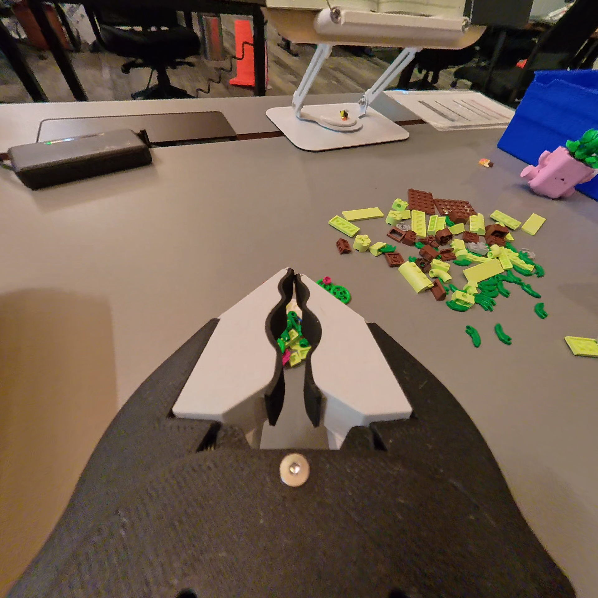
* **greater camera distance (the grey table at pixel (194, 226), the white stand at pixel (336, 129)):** the white stand
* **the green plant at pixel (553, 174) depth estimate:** 33.9 cm
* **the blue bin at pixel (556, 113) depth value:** 37.5 cm
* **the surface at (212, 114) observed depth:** 42.9 cm
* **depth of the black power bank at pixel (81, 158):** 27.5 cm
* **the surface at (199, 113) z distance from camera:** 42.4 cm
